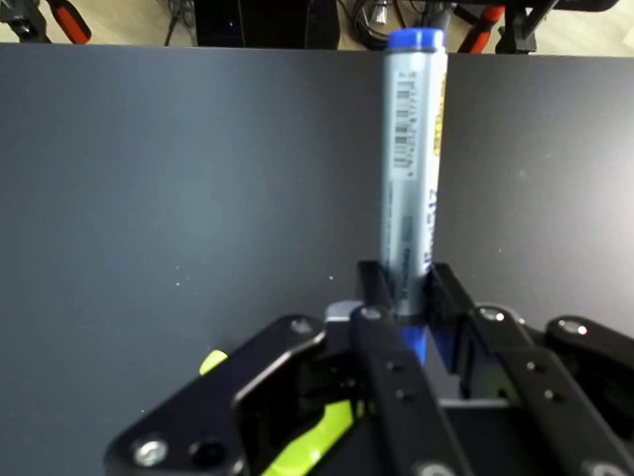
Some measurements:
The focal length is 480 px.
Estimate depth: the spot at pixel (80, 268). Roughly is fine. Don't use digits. thirty-seven centimetres
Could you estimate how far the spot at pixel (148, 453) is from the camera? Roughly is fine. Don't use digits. eight centimetres
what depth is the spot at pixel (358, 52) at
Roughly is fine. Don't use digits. forty-four centimetres
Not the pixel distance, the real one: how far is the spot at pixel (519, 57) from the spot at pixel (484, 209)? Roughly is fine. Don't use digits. sixteen centimetres
